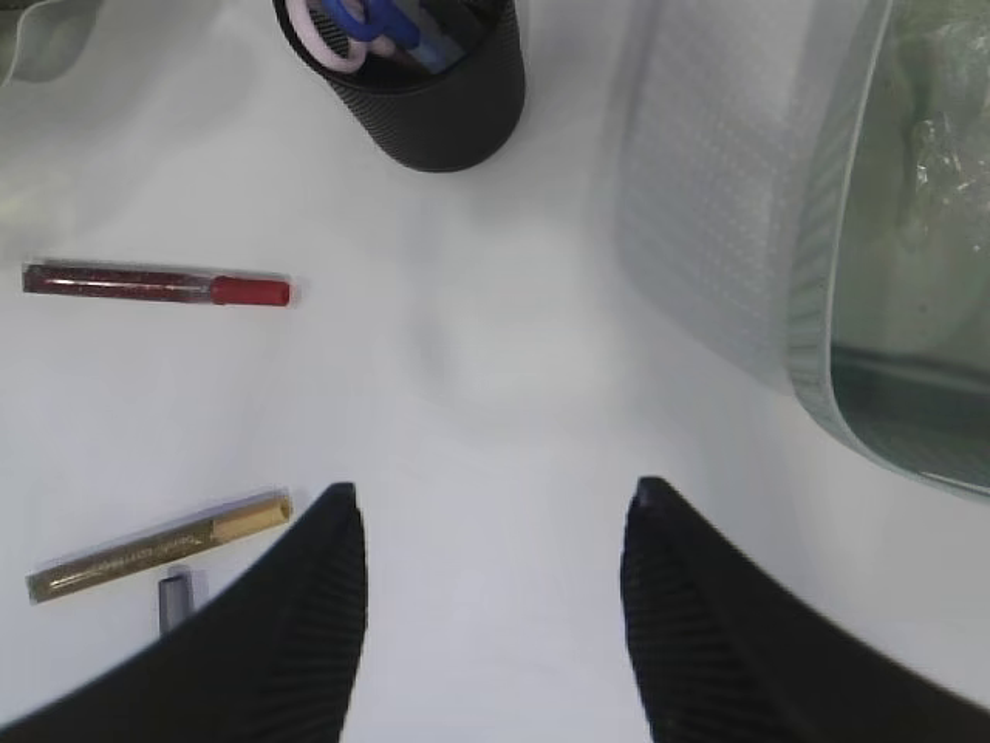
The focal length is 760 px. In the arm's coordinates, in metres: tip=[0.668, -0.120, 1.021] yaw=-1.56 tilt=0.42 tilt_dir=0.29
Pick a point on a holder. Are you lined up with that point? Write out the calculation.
Holder: pixel (410, 93)
Going straight down, the gripper lands at: (542, 388)
Gap right in the picture: about -0.041 m
Gap up in the picture: about 0.106 m
Picture right, in the arm's axes = (cos(yaw), sin(yaw)) = (cos(-1.56), sin(-1.56)) = (0.011, -1.000)
Picture up, in the arm's axes = (-sin(yaw), cos(yaw)) = (1.000, 0.011)
Move = gap right * picture right + gap up * picture up = -0.041 * (0.011, -1.000) + 0.106 * (1.000, 0.011) = (0.106, 0.042) m
New position = tip + move = (0.668, -0.120) + (0.106, 0.042) = (0.774, -0.078) m
Length of the move = sqrt(0.106^2 + 0.042^2) = 0.114 m
Lined up (within 0.02 m)? 0.114 >= 0.02, so no
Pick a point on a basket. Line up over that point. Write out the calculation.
Basket: pixel (905, 248)
Going straight down, the gripper lands at: (542, 388)
Gap right in the picture: about 0.155 m
Gap up in the picture: about 0.061 m
Picture right, in the arm's axes = (cos(yaw), sin(yaw)) = (cos(-1.56), sin(-1.56)) = (0.011, -1.000)
Picture up, in the arm's axes = (-sin(yaw), cos(yaw)) = (1.000, 0.011)
Move = gap right * picture right + gap up * picture up = 0.155 * (0.011, -1.000) + 0.061 * (1.000, 0.011) = (0.063, -0.154) m
New position = tip + move = (0.668, -0.120) + (0.063, -0.154) = (0.731, -0.274) m
Length of the move = sqrt(0.063^2 + (-0.154)^2) = 0.166 m
Lined up before moving (within 0.02 m)? 0.166 >= 0.02, so no
